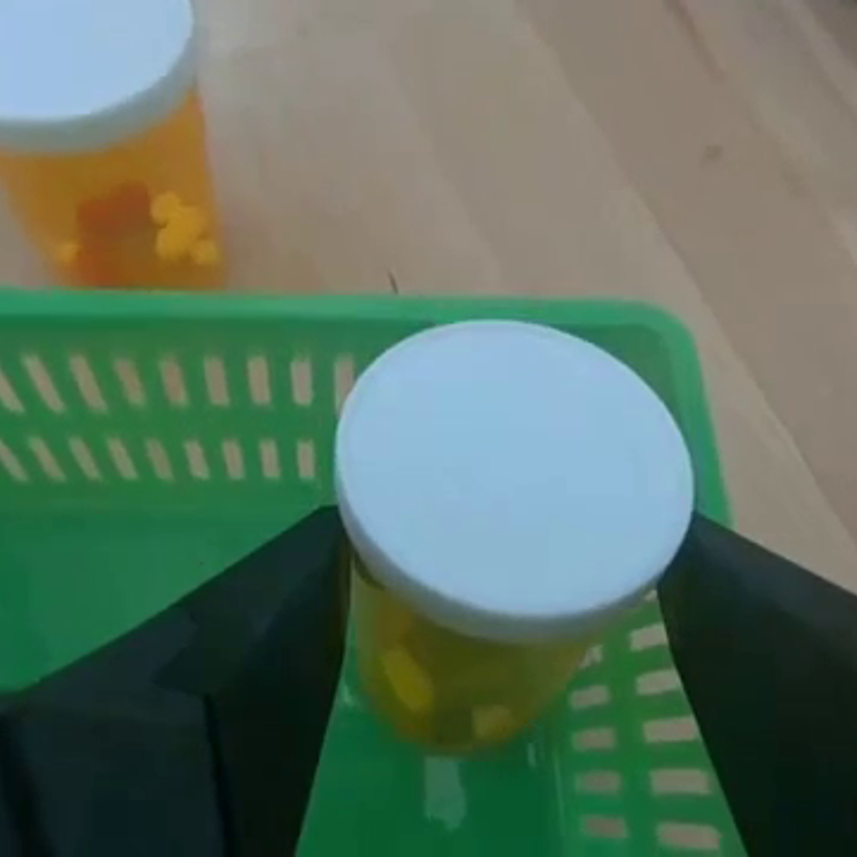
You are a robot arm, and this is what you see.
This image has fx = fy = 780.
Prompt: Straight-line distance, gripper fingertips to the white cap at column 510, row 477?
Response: approx 25 millimetres

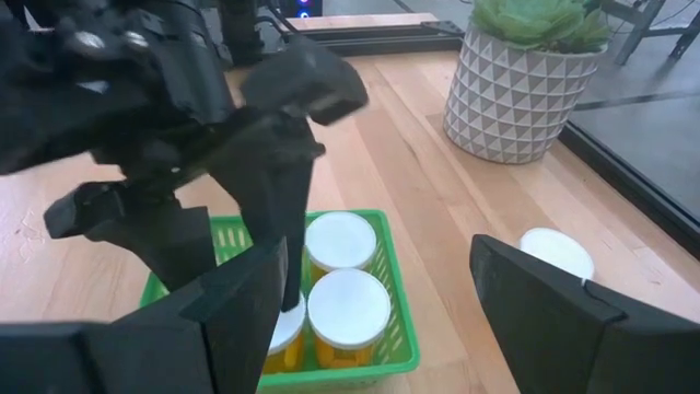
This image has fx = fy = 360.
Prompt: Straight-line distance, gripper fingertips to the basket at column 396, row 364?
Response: approx 100 millimetres

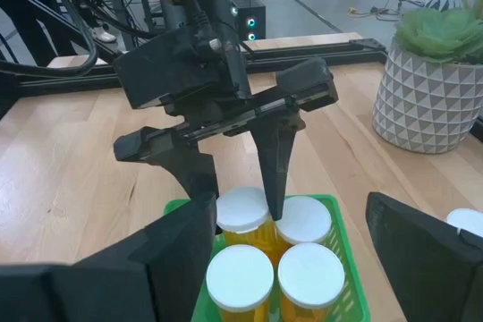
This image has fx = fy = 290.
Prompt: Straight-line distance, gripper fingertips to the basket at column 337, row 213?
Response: approx 153 millimetres

